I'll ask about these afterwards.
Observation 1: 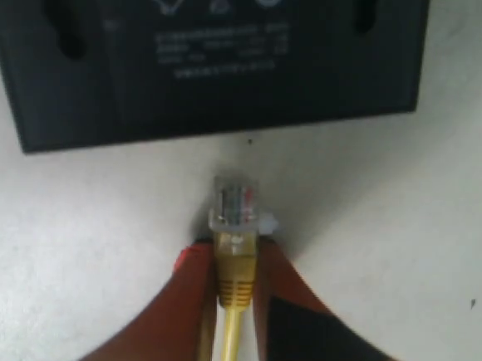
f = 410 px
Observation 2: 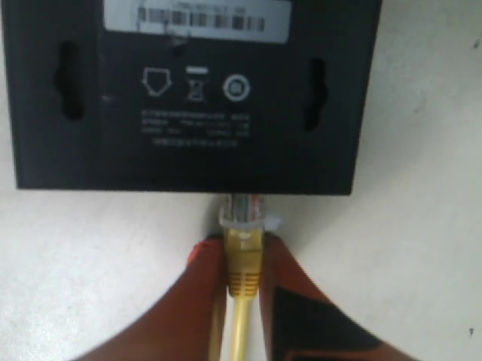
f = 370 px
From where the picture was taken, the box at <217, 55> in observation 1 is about 0.08m away.
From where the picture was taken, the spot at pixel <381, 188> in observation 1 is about 0.12m away.
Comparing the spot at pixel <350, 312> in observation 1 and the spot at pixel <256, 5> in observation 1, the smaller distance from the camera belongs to the spot at pixel <256, 5> in observation 1.
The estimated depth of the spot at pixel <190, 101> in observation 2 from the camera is 0.08m.
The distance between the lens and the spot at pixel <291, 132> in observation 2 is 0.08m.
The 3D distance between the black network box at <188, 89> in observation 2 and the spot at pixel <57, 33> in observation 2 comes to 0.03m.
